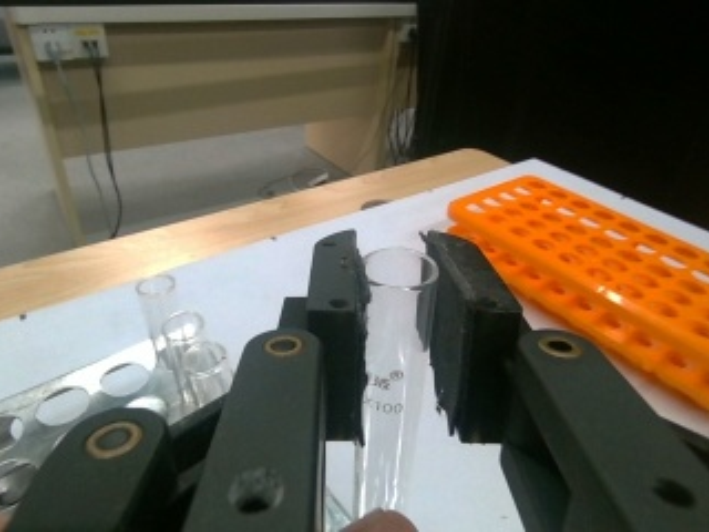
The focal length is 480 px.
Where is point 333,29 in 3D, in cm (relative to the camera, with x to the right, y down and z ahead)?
(-7.2, -79.5, 161.3)

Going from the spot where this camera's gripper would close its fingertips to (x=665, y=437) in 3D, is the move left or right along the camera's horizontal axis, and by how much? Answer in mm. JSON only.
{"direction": "right", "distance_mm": 30}

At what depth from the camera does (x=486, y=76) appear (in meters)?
1.40

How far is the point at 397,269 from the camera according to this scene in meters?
0.11

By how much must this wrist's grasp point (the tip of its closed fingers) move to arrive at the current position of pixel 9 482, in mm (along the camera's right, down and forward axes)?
(-122, 65, 43)

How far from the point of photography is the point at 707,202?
1.01 meters

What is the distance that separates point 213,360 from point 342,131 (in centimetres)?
201.3

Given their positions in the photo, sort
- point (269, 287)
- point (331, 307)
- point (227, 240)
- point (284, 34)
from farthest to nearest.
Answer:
point (284, 34)
point (227, 240)
point (269, 287)
point (331, 307)

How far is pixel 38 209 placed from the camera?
5.738 ft

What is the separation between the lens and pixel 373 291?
0.308 feet

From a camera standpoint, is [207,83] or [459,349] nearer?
[459,349]

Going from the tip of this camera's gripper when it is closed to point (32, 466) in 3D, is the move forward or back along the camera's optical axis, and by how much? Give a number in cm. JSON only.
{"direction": "forward", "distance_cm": 4.8}

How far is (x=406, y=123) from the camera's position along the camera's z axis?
1844mm

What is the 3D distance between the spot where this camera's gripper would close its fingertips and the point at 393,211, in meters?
0.39

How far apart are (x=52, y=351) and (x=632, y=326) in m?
0.38

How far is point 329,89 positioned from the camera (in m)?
1.73

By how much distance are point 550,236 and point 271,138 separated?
222.1 cm

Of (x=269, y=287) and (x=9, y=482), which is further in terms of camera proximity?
(x=269, y=287)

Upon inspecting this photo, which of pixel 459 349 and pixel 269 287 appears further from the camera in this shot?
pixel 269 287

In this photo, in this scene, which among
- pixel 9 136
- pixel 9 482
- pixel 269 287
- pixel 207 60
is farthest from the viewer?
pixel 9 136

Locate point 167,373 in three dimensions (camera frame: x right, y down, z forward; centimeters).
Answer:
(-7.9, 4.5, 20.1)

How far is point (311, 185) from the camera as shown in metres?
2.01

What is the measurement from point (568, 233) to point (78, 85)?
136.0 centimetres

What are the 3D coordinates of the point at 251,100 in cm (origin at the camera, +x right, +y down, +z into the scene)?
(-34.3, -54.9, 159.0)

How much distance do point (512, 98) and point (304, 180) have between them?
3.167 feet

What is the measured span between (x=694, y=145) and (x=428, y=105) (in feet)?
2.28

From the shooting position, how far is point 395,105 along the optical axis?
183.6 centimetres
